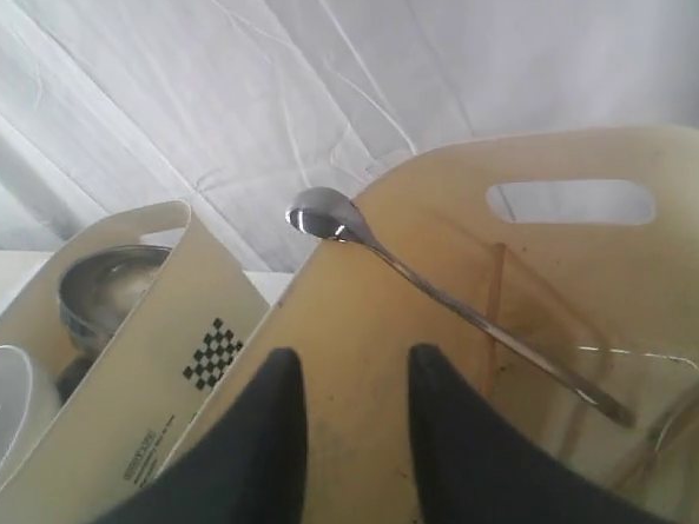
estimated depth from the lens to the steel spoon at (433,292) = 13 inches
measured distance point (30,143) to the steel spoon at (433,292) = 24 inches
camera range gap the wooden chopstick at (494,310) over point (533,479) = 11 inches
